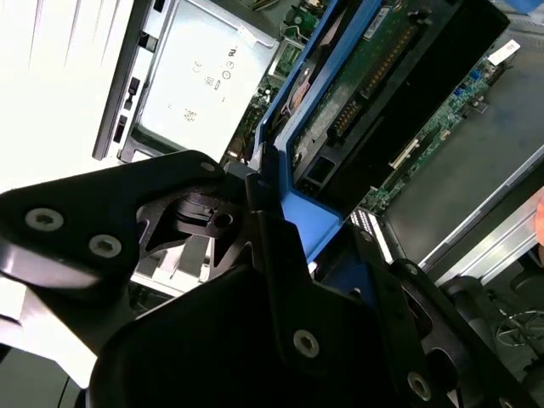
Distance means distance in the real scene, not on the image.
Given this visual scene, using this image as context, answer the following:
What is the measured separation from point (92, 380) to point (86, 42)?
10.28 inches

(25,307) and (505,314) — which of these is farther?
(505,314)

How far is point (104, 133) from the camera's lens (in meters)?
0.278

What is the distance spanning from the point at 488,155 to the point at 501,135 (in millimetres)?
25

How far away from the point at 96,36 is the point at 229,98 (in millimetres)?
103

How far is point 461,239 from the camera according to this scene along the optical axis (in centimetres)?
32.8

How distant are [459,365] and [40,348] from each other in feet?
0.355

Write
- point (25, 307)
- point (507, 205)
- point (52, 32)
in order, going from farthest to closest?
1. point (507, 205)
2. point (52, 32)
3. point (25, 307)

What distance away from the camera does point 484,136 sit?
377 mm

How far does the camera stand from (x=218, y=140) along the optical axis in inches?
11.54

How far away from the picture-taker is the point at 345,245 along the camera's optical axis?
5.00 inches

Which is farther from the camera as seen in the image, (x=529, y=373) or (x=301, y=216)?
(x=529, y=373)

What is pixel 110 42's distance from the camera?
24.1 centimetres

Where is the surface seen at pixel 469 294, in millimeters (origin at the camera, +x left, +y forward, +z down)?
(-351, 588, 163)

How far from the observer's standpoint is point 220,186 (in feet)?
0.365

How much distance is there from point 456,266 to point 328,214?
0.551 m

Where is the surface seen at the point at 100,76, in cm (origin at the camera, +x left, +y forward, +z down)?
(13.0, 25.5, -9.6)

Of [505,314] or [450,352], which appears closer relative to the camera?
[450,352]

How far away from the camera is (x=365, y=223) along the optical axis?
0.453m

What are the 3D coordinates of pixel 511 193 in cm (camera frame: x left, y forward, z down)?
(-21.6, 29.8, -0.8)

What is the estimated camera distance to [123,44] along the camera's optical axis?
0.790ft

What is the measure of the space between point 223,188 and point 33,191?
5.4 centimetres

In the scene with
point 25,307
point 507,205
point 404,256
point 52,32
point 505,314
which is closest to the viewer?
point 25,307
